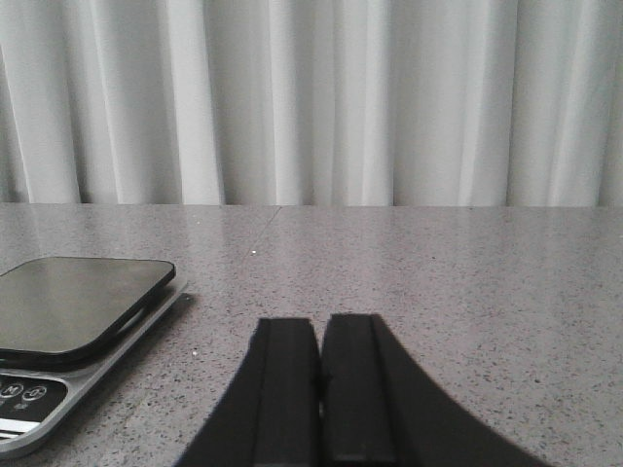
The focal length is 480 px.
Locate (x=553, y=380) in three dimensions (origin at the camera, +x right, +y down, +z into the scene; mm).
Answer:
(153, 99, 302)

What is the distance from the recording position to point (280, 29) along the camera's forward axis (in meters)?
0.666

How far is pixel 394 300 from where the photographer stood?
414mm

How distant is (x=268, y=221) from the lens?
0.653 m

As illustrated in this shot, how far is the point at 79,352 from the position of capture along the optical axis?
290mm

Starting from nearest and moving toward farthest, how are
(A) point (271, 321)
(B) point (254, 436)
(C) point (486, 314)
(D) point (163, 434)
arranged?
(B) point (254, 436) < (A) point (271, 321) < (D) point (163, 434) < (C) point (486, 314)

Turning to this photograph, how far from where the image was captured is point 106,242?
1.904ft

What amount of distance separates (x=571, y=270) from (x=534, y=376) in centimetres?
20.0

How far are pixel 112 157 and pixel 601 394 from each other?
2.309ft

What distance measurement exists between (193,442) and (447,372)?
277 mm

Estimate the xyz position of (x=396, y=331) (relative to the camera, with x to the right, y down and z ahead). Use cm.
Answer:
(6.7, 8.3, 36.4)

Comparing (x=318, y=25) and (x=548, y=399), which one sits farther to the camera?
(x=318, y=25)

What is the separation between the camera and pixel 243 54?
0.714m

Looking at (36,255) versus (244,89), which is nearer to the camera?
(36,255)

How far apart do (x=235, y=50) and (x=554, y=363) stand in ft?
1.934

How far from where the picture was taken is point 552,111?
0.674m

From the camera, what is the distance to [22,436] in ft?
0.789

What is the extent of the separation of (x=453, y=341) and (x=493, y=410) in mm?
75

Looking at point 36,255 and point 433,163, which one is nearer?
point 36,255

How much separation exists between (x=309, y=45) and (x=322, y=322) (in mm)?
451

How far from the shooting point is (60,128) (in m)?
0.745

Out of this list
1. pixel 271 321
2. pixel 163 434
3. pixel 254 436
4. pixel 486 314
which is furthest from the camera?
pixel 486 314

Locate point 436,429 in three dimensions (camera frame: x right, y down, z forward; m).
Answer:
(0.018, 0.029, 0.067)
